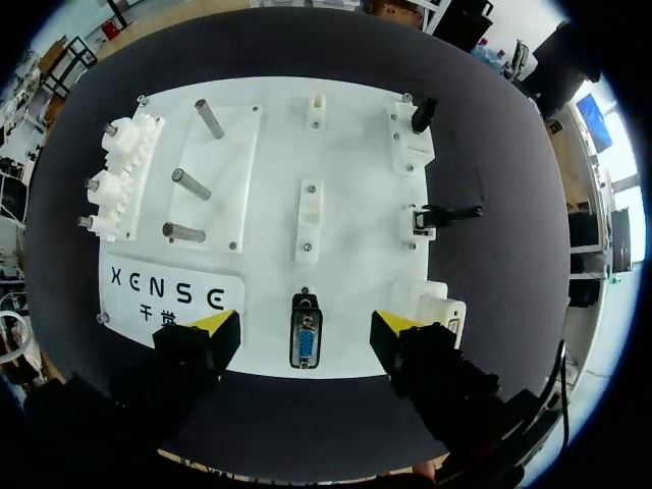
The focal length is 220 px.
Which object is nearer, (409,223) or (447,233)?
(409,223)

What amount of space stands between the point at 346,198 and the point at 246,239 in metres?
0.077

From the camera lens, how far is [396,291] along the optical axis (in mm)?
141

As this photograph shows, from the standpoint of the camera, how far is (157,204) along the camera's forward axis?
139 millimetres

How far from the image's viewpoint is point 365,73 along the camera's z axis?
17.5cm

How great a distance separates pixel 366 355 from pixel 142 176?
0.238 meters

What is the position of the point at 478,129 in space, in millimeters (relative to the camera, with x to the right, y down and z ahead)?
(201, -132, 181)

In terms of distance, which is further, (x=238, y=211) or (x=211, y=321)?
(x=238, y=211)

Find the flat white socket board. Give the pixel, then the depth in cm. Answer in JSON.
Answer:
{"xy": [346, 173], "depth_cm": 15.4}

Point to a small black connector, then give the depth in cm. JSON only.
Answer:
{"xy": [423, 114], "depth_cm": 12.0}

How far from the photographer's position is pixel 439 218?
0.109 metres

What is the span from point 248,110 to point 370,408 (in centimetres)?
27.8

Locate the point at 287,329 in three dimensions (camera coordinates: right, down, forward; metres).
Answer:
(-0.019, 0.064, 0.142)

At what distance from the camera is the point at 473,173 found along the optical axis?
0.173 metres

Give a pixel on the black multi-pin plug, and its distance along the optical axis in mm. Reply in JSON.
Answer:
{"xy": [304, 339], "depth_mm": 95}

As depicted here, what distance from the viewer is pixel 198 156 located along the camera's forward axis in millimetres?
142

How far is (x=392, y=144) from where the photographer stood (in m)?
0.153

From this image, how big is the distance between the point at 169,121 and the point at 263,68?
0.354 ft

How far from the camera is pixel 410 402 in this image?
0.147 m

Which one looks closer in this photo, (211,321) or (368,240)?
(211,321)
